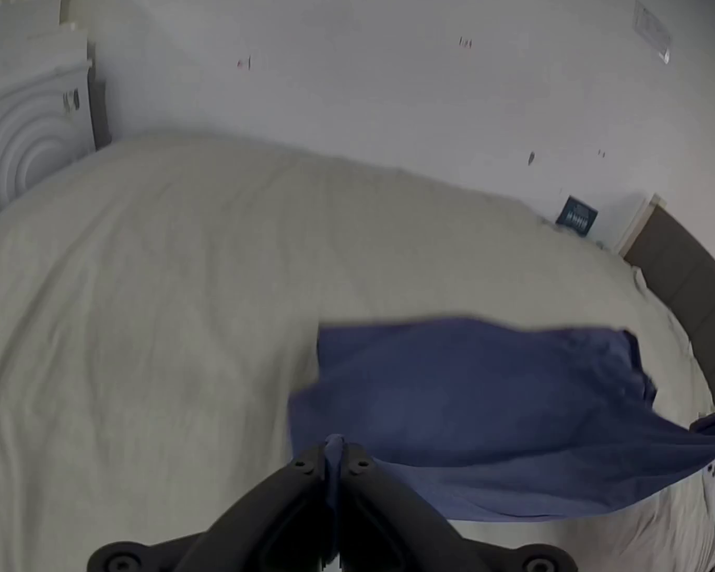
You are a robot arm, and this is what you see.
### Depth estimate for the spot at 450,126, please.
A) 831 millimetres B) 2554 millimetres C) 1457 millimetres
A

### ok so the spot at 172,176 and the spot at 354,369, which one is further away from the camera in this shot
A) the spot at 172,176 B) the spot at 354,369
A

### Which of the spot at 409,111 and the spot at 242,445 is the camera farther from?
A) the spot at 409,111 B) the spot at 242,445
A

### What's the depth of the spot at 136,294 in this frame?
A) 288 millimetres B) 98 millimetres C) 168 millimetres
A

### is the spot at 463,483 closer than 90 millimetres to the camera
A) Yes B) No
B

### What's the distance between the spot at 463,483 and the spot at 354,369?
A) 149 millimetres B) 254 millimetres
A

